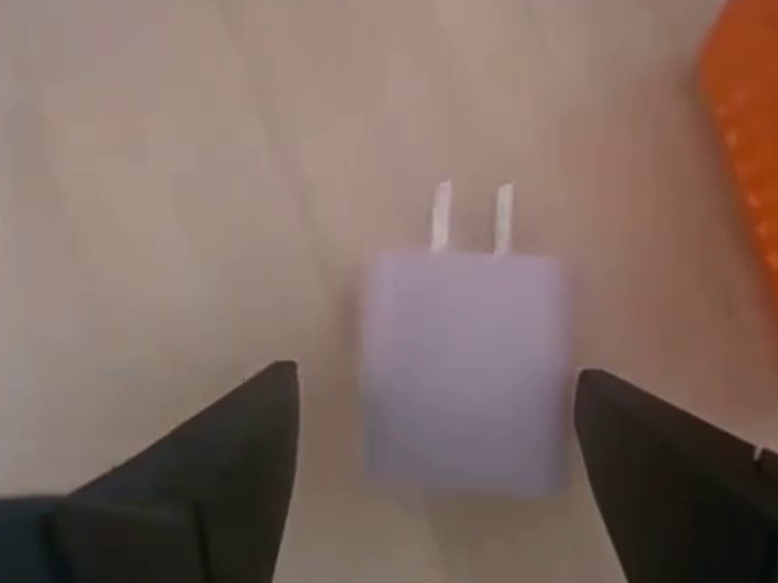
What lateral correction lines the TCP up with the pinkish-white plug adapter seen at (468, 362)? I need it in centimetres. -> right 0.3 cm
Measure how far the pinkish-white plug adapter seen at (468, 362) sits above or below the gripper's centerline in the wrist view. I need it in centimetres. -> up 0.7 cm
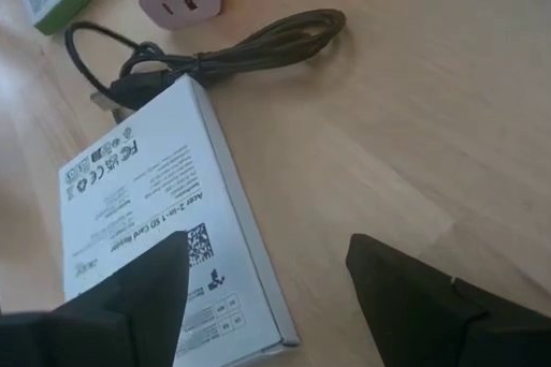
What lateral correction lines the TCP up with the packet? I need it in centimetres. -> left 4.3 cm
